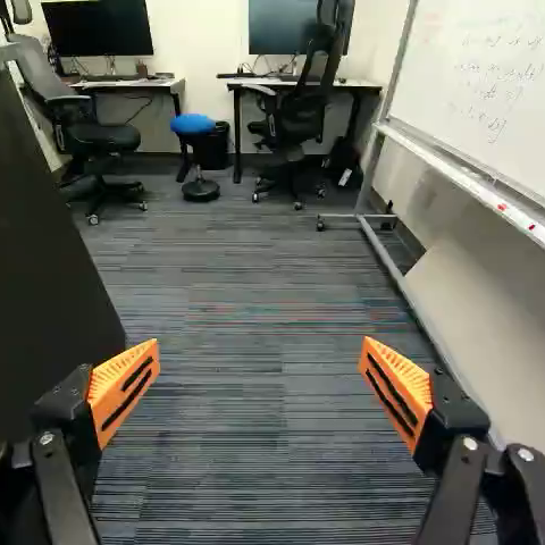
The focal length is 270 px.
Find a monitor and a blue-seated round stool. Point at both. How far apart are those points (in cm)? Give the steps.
Monitor: at (102, 27), depth ≈ 208.3 cm
Blue-seated round stool: at (193, 130), depth ≈ 186.2 cm
Difference across the image ≈ 122.9 cm
Depth difference = 208.3 − 186.2 = 22.1 cm
Straight-line distance = √(difference across the image² + depth difference²) = √(122.9² + 22.1²) = 124.9 cm
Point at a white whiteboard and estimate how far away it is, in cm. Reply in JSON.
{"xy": [504, 76], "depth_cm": 75.8}
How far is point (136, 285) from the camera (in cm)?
146.3
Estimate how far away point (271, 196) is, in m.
2.334
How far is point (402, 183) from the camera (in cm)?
183.3
